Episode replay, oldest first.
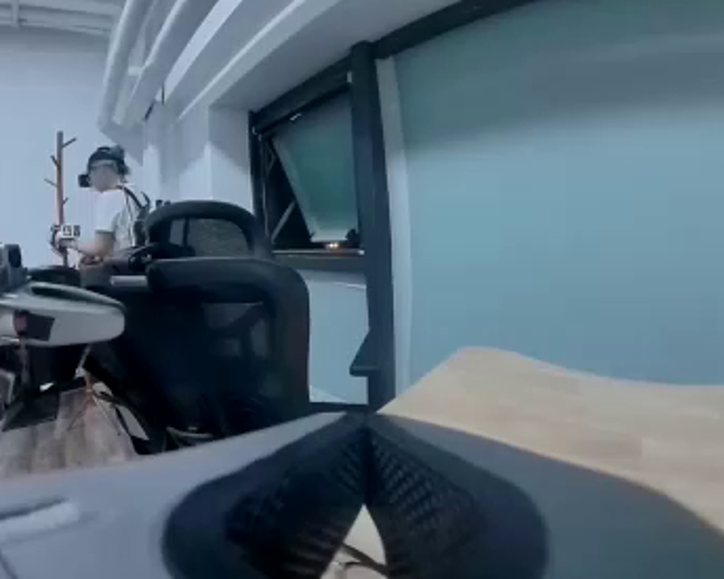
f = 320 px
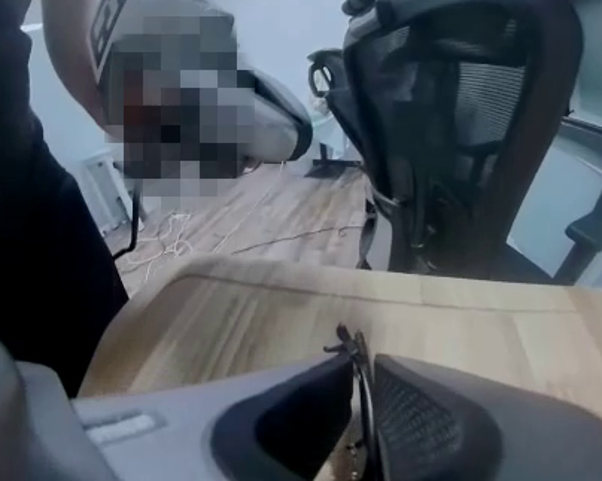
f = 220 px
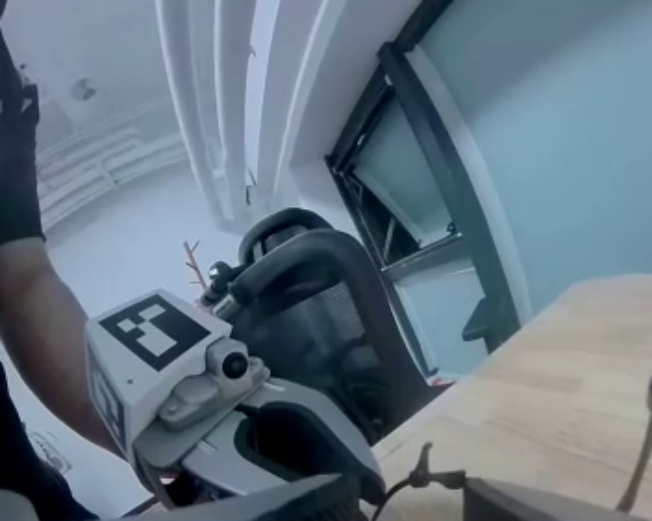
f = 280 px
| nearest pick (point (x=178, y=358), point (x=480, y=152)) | Point (x=178, y=358) |
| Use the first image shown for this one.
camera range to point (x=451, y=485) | 0.074 meters |
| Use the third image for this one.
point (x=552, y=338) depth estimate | 0.297 meters |
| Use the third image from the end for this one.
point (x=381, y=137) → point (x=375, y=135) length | 0.040 meters |
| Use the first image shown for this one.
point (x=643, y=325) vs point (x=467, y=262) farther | Point (x=467, y=262) |
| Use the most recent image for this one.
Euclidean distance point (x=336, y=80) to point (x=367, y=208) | 0.898 meters |
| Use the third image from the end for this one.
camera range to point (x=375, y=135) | 1.198 meters |
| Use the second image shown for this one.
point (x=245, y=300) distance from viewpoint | 0.190 meters |
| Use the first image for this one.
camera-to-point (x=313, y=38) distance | 1.052 meters |
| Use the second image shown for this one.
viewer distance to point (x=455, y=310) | 0.143 meters |
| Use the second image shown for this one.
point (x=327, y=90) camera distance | 0.736 meters |
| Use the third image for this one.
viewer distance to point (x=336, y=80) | 1.324 meters |
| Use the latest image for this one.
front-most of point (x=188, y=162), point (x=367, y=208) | Point (x=367, y=208) |
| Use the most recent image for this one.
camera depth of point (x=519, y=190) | 0.896 meters |
